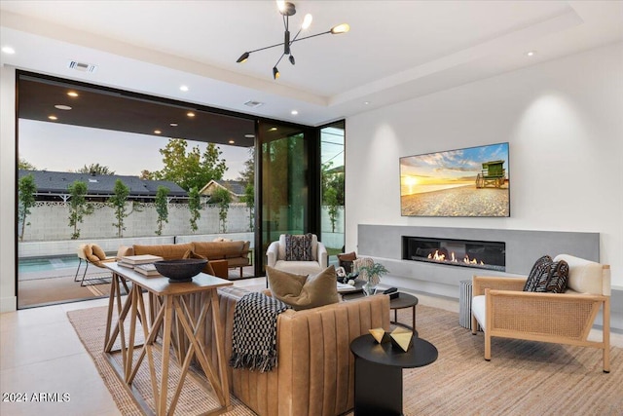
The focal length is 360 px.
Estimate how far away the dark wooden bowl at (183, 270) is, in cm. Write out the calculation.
Opposite edges: (154, 265), (207, 262)
Actual size ~ 31.9 cm
Apparent size = sqrt((207 - 154)**2 + (265 - 262)**2) = 53 px
Depth = focal length * actual size / apparent size = 360 * 31.9 / 53 = 216.7 cm
